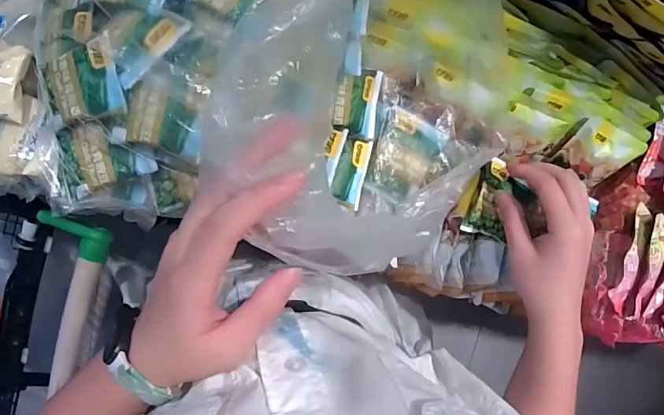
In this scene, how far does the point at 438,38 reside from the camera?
0.354 m

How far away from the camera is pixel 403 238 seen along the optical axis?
0.316 meters

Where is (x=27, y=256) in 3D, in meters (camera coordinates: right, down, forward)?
(-0.622, 0.071, 0.849)

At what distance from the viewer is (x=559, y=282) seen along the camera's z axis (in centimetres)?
35.4

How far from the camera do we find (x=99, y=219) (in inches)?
17.45

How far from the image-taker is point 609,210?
17.19 inches

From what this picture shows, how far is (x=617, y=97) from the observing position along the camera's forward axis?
1.262 ft

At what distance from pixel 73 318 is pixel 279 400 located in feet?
0.907

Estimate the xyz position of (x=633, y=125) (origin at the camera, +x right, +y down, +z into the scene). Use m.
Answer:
(0.284, -0.092, 0.397)

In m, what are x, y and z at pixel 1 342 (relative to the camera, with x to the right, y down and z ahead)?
(-0.643, 0.225, 0.751)

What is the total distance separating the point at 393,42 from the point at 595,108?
190mm

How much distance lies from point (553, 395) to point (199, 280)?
316mm

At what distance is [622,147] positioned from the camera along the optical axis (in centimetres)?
40.7

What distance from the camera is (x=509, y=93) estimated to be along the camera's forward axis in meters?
0.369

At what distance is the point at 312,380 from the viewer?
277 millimetres
